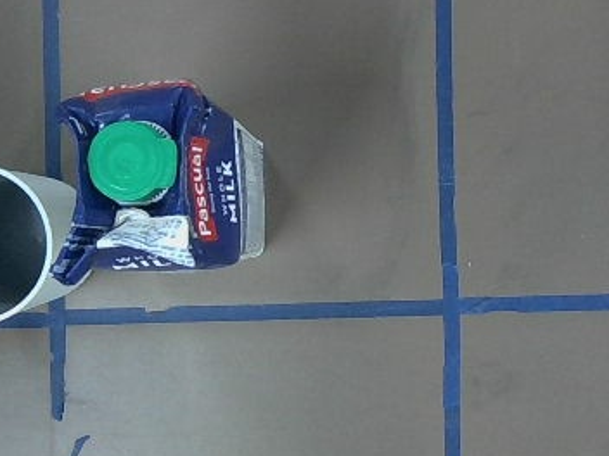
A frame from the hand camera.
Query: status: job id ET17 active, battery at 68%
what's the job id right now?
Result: ET17
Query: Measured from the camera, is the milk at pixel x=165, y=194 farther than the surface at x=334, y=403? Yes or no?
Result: No.
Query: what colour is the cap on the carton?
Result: the cap is green.
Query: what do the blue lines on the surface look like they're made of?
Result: strips of tape
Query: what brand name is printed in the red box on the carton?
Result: it says pascual.
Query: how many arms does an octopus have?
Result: an octopus has eight arms.
